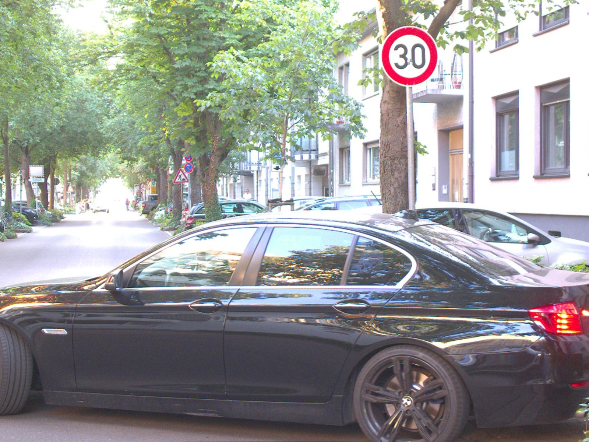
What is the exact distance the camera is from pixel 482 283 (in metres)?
7.51

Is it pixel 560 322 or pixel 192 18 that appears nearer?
pixel 560 322

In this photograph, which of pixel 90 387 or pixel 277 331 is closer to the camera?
pixel 277 331

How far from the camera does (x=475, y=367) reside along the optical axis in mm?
7309

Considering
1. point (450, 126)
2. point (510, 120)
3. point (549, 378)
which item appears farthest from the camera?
point (450, 126)

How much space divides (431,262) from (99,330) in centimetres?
228

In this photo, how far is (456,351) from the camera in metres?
7.32

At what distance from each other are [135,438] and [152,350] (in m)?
0.58

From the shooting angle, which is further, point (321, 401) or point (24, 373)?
point (24, 373)

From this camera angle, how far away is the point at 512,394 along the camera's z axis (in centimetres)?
726

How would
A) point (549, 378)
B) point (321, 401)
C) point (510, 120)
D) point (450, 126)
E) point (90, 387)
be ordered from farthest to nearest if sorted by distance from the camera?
point (450, 126)
point (510, 120)
point (90, 387)
point (321, 401)
point (549, 378)

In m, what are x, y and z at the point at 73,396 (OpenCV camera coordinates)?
(-1.47, 1.16, 8.37)

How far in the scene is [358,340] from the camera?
298 inches

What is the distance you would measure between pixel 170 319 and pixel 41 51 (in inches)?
1311

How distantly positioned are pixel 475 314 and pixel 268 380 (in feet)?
4.52

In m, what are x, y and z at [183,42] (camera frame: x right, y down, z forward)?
(-3.36, -5.38, 38.17)

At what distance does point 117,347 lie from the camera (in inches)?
324

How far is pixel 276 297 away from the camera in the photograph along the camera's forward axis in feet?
25.8

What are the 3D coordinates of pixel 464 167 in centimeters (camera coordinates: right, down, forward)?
(473, -150, 3532)

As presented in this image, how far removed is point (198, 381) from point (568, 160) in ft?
67.1

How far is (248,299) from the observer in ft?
26.2

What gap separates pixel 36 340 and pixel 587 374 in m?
3.56

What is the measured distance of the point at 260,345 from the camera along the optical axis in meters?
7.79
